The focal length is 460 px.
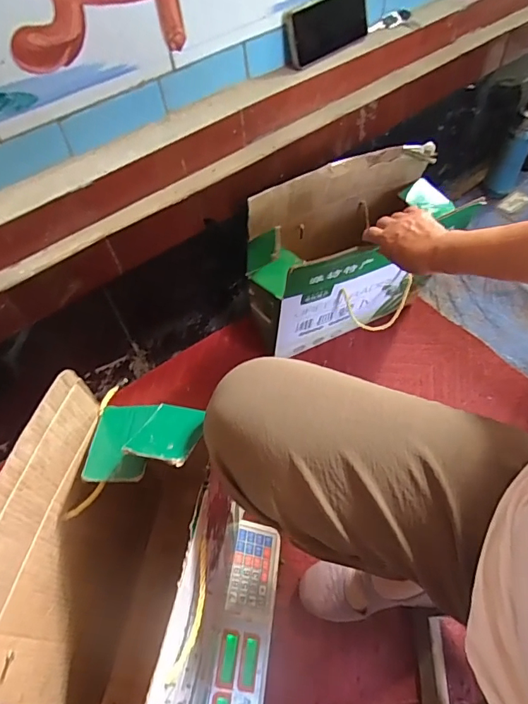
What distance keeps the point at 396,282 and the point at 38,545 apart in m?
0.691

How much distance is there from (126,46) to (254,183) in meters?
0.264

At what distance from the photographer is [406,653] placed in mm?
664

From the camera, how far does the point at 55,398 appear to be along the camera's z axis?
17.02 inches

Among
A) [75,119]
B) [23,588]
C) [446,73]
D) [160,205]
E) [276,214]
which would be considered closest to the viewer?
[23,588]

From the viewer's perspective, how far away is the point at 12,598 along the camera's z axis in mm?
419

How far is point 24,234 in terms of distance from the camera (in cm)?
59.2

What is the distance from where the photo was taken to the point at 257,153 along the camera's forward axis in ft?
2.325

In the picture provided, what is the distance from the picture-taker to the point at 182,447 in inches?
17.46

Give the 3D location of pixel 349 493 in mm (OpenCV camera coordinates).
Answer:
(73, 122, 398)

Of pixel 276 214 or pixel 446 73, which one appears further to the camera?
pixel 446 73

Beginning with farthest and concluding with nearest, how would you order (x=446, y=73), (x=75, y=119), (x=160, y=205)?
(x=446, y=73) > (x=160, y=205) > (x=75, y=119)

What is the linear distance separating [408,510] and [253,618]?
1.271 ft

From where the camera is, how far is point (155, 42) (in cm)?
58.2

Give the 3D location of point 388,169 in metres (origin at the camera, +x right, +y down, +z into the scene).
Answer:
(0.207, -0.304, 0.774)

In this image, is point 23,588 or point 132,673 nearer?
point 23,588

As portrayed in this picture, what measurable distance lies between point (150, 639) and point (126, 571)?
0.096 meters

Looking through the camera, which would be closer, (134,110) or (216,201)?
(134,110)

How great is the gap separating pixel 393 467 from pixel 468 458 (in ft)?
0.232

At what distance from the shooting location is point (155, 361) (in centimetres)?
92.4

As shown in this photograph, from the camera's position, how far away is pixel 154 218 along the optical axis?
25.88 inches

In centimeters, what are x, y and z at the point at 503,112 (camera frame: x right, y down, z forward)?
(60.9, -60.9, 118.1)

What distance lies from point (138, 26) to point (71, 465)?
20.32 inches
